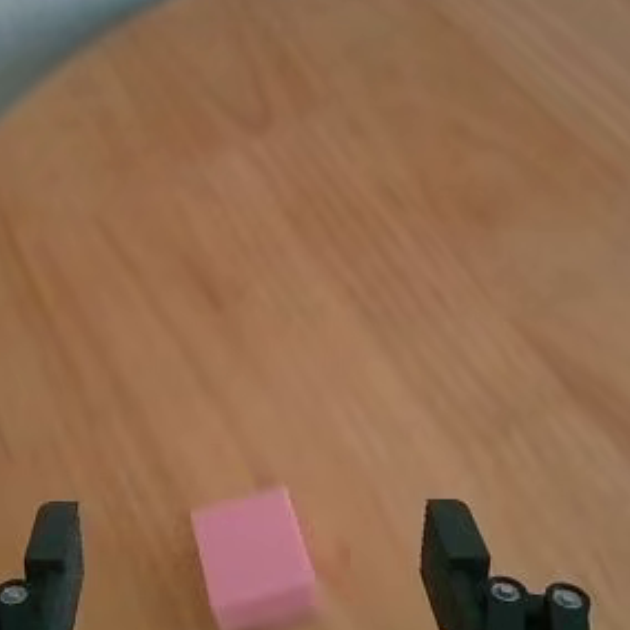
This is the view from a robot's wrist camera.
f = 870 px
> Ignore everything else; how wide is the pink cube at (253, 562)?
1.2 inches
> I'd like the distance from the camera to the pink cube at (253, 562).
9.8 inches
